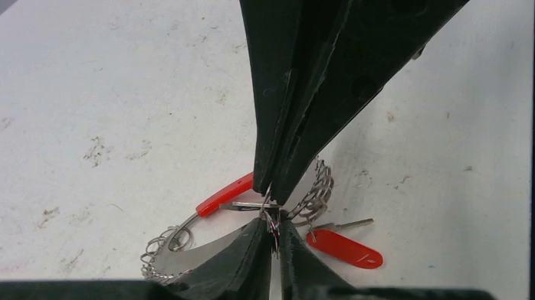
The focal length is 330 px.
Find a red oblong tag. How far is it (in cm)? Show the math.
Pixel: (333, 244)
Opposite edges: (307, 233), (380, 265)
Apparent size = sqrt((380 - 307)**2 + (265 - 233)**2) = 80 px
True size ~ 5.0 cm
Distance from the camera = focal length * true size / apparent size = 330 * 5.0 / 80 = 20.6 cm
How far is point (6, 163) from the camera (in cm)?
32.3
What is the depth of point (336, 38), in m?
0.089
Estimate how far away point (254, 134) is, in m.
0.282
